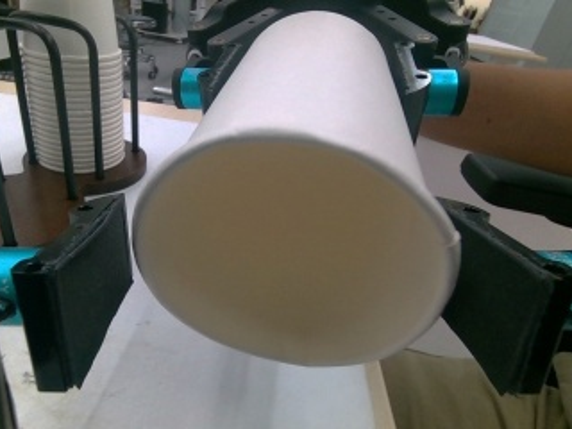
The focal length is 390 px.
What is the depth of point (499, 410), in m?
0.300
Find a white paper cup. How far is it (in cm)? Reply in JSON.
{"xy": [297, 236], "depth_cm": 8.9}
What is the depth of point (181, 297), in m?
0.107
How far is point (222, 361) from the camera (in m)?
0.202
